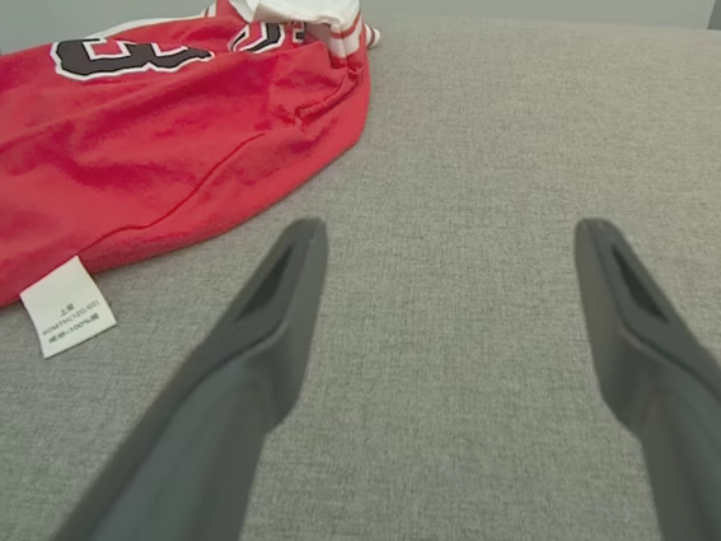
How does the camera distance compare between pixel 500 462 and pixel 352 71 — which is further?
pixel 352 71

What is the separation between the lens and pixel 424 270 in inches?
10.02

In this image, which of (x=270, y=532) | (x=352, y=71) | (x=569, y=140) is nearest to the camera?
(x=270, y=532)

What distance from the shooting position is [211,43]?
1.224ft

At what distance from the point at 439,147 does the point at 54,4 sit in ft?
2.441

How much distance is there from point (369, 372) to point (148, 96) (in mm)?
166

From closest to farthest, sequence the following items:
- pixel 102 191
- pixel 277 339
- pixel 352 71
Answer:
pixel 277 339 → pixel 102 191 → pixel 352 71

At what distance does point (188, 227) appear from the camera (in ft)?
0.880

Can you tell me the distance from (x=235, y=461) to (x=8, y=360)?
0.201 m

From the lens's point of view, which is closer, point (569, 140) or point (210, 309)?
point (210, 309)

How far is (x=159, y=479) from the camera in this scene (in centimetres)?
6.7

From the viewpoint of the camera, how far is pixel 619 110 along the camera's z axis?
335 millimetres

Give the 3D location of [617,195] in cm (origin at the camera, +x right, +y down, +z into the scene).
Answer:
(12.0, -3.5, 27.8)

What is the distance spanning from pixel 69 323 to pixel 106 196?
0.193 ft

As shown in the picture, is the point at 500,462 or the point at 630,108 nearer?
the point at 500,462

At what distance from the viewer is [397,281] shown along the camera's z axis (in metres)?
0.252

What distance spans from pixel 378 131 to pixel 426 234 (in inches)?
3.47

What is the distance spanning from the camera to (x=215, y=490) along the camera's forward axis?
0.233 feet

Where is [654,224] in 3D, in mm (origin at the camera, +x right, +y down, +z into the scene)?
(131, -20, 264)

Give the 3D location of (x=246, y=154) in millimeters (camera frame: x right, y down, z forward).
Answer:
(-51, -53, 284)

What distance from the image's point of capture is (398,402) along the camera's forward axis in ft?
0.711

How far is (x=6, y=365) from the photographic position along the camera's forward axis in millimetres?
240

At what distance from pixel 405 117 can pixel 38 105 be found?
7.31 inches
